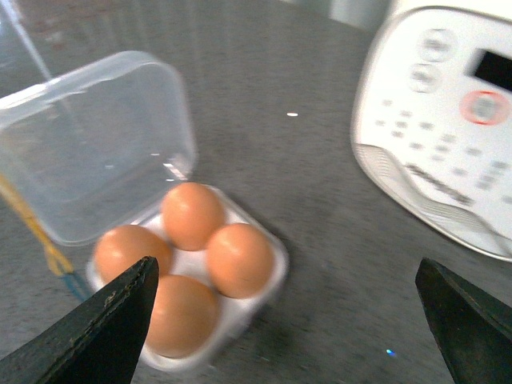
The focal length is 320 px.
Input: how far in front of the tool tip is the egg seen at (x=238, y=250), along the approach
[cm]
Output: The egg seen at (x=238, y=250): 6.5 centimetres.
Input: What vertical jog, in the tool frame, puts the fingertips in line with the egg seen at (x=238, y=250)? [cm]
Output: It's 4.7 centimetres down in the gripper's frame.
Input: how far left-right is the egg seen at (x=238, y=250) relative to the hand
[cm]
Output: Approximately 1.8 centimetres left.
